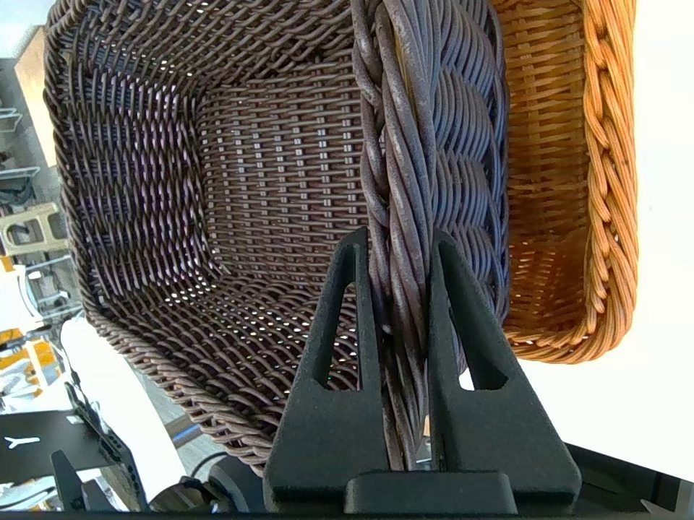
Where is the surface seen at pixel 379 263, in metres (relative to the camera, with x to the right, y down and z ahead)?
(0.009, 0.001, 0.127)

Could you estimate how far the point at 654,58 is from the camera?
0.229 metres

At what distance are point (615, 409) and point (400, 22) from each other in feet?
0.874

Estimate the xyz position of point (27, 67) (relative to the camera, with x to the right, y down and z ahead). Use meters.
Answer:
(-0.977, -0.590, 1.431)

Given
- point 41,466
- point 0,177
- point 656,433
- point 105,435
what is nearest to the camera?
point 656,433

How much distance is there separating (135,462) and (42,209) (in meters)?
4.253

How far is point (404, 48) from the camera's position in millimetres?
120

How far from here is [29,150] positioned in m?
4.672

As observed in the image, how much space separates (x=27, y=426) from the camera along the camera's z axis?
1176 mm

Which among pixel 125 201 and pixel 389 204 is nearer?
pixel 389 204

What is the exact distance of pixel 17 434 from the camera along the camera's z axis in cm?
113.5

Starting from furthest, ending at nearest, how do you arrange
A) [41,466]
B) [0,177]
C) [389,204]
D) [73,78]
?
[0,177] > [41,466] > [73,78] > [389,204]

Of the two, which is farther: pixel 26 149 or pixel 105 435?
pixel 26 149

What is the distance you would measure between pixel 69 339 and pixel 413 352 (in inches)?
54.58

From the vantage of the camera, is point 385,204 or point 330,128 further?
point 330,128

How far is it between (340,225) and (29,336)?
18.741ft

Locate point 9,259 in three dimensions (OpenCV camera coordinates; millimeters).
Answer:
(-3268, -2, 4501)

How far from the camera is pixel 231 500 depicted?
0.513m

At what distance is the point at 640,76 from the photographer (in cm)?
23.5

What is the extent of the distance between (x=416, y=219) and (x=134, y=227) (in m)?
0.278

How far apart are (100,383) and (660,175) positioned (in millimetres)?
1257

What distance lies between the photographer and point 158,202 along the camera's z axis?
35.3 cm

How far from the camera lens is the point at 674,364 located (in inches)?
10.21
